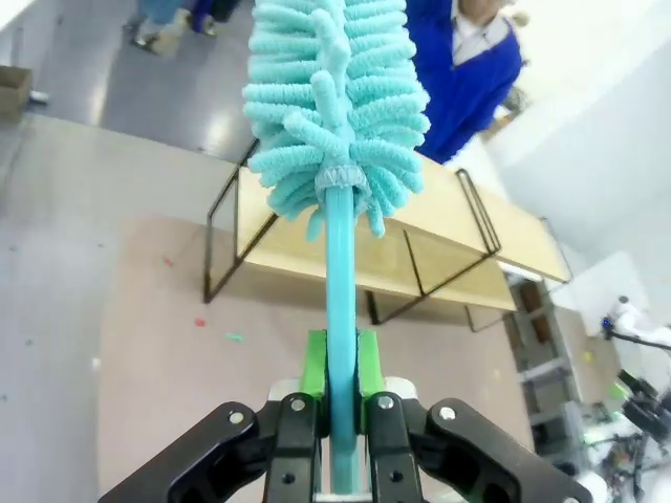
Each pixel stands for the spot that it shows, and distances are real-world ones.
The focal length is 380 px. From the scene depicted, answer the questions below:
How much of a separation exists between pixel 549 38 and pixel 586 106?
2.154ft

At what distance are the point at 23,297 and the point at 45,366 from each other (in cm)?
28.9

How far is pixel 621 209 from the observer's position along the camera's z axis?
8.602 ft

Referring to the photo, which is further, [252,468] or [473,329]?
[473,329]

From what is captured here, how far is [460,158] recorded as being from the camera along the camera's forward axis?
1.749 m

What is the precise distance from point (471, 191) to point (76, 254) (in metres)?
1.471

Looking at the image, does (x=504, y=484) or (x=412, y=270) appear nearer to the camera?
(x=504, y=484)

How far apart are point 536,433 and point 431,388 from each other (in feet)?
6.401

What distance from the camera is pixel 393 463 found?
0.263ft

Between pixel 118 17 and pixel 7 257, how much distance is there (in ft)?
6.834

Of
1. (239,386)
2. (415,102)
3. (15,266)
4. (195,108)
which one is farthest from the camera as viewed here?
(195,108)

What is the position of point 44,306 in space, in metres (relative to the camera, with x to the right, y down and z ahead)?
(-1.112, 0.187, 1.143)

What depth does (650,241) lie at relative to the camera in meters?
2.592

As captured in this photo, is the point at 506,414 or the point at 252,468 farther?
the point at 506,414

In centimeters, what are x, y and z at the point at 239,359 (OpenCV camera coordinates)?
(-17.3, 18.3, 65.1)

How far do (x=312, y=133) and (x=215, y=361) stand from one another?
587mm

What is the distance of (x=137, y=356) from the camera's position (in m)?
0.545

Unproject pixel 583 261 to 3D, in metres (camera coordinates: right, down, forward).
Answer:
(2.056, 0.033, 2.716)

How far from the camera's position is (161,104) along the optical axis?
1977 mm

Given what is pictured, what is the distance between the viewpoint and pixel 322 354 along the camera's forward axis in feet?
0.423

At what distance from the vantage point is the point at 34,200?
1283 mm

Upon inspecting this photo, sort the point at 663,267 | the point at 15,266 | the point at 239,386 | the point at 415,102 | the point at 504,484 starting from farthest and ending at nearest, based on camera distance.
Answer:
the point at 663,267
the point at 15,266
the point at 239,386
the point at 415,102
the point at 504,484

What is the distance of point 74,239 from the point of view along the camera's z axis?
134.0 cm
